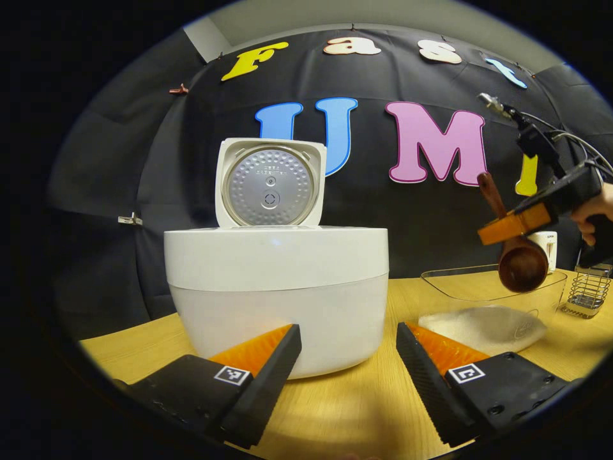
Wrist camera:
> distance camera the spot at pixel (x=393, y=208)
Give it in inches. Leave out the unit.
22.3
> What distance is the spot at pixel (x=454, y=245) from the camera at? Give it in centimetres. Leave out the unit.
55.0
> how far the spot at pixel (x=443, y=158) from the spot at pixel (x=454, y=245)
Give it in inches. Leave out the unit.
13.0
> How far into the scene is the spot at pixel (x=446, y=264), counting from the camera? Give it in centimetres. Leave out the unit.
57.5
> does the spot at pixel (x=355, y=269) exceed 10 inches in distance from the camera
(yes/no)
no
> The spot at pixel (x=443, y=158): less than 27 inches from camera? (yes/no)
yes
